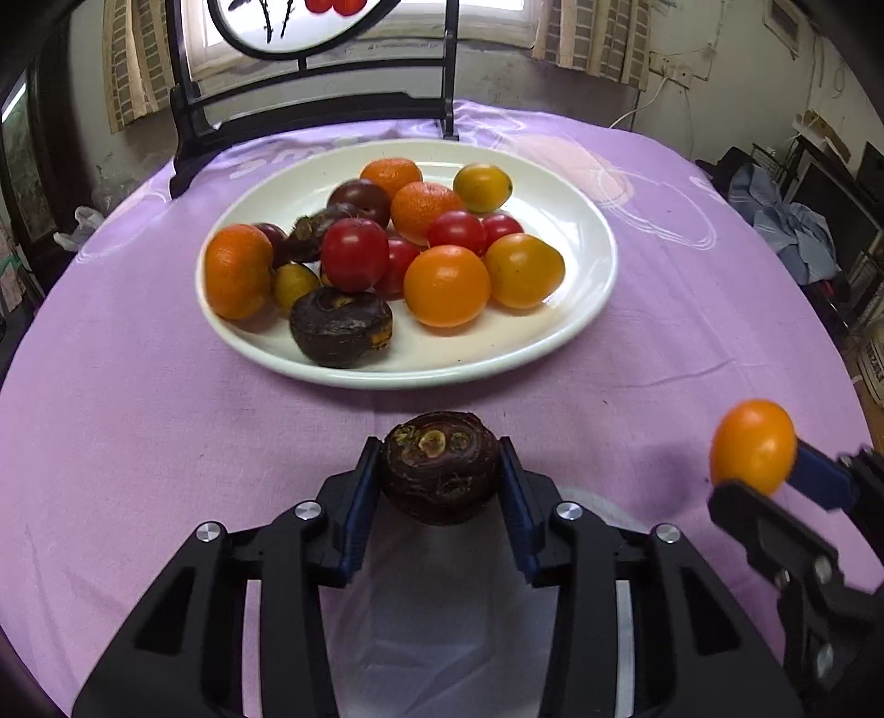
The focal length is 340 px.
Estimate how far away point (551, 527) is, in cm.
7.5
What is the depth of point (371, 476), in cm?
9.9
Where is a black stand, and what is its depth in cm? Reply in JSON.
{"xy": [200, 143], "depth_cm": 29.9}
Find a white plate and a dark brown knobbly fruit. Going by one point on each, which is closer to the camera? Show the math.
White plate: pixel (551, 207), depth: about 22.2 cm
Dark brown knobbly fruit: pixel (440, 457), depth: about 10.4 cm
Depths: 10.4 < 22.2
Closer to the camera: dark brown knobbly fruit
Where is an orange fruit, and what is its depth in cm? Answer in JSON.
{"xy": [237, 278], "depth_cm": 12.1}
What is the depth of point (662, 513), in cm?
11.9
